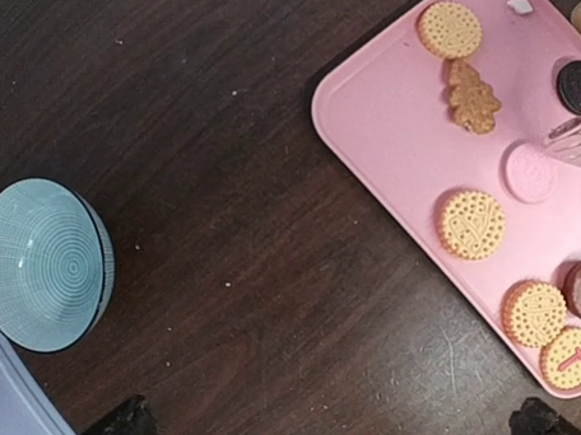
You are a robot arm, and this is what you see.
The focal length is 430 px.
(1) If this photo were rotated 90 degrees counterclockwise, would the edge-on pink cookie @ (529, 168) end up nearer the bottom or top?
Solution: top
(2) To move the edge-on pink cookie @ (529, 168) toward the frame edge it is already nearest, should the wrist yaw left or right?
Solution: left
